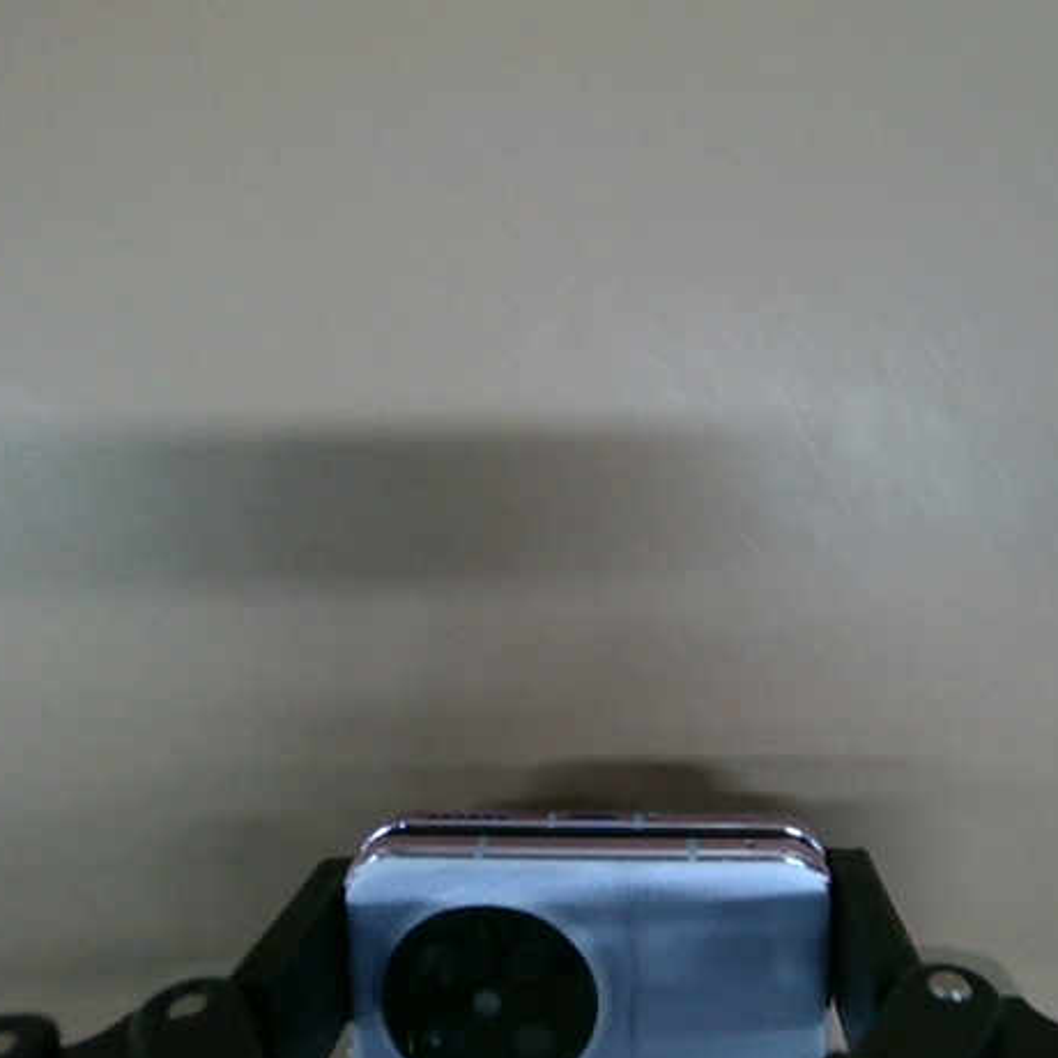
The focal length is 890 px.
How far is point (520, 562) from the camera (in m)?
0.167
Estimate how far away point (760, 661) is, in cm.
17.0
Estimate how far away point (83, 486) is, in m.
0.163
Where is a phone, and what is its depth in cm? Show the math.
Location: (548, 955)
Edges: (350, 957), (826, 957)
Size in the image = 826 − 350 = 476 px
Physical size ≈ 7.0 cm
Depth = focal length × physical size ÷ size in the image = 890 × 7.0 ÷ 476 = 13.1 cm
